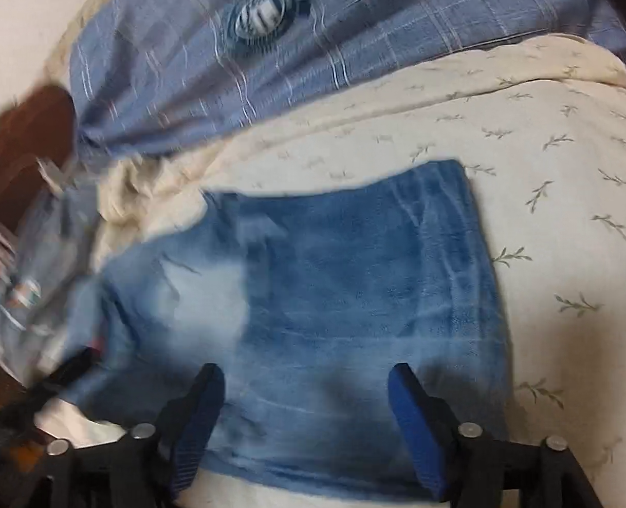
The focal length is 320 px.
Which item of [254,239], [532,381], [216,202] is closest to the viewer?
[532,381]

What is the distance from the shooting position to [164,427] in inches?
2.86

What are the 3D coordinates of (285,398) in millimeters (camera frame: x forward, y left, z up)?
(164, 15, -81)

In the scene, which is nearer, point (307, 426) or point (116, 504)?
point (116, 504)

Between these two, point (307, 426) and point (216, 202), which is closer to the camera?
point (307, 426)

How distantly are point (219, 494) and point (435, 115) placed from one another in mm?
349

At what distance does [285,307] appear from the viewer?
193 millimetres

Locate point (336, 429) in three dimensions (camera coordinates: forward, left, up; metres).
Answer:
(0.143, -0.013, -0.088)

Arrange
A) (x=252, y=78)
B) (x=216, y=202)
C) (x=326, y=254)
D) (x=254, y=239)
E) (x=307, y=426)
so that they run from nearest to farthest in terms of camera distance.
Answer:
(x=307, y=426), (x=326, y=254), (x=254, y=239), (x=216, y=202), (x=252, y=78)

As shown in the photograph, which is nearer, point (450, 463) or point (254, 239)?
point (450, 463)

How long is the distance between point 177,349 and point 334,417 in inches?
5.55

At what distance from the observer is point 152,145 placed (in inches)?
20.32

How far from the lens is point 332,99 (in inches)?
14.44

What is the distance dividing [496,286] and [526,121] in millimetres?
147

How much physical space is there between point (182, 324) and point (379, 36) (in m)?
0.405

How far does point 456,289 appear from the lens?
0.465 feet

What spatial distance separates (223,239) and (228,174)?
163 millimetres

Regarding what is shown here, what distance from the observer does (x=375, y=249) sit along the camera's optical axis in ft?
0.576

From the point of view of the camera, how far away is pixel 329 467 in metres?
0.131

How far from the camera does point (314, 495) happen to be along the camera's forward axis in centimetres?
13.6

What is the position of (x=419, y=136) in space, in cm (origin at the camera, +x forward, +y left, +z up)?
(24.8, -9.1, 10.2)

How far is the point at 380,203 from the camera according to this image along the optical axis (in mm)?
183

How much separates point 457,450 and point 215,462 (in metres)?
0.152
